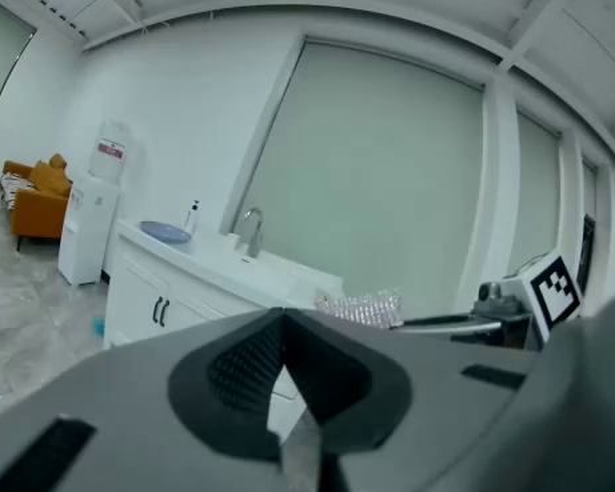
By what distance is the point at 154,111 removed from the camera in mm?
1144

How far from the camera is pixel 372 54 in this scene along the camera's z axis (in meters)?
1.146

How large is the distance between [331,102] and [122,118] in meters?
1.944

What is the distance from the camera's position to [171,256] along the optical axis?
2.109ft

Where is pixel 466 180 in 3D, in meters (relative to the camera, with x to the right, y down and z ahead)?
(1.105, -0.401, 1.164)

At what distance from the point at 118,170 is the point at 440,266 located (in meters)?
2.460

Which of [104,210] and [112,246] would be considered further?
[112,246]

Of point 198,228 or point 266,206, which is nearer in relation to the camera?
point 198,228

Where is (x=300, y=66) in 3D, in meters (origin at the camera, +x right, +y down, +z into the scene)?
(-0.017, -1.398, 1.193)

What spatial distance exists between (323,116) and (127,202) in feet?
5.427

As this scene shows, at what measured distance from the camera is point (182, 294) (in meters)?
0.671

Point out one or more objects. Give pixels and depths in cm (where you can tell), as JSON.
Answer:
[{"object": "scrubber", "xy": [362, 306], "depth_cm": 20.4}, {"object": "plate", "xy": [166, 232]}]

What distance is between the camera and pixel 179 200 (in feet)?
3.791

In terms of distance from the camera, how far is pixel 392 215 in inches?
47.93

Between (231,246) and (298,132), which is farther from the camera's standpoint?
(298,132)

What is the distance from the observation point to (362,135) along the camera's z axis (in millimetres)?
1201

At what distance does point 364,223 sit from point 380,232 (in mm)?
116

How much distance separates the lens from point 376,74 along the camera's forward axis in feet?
3.806
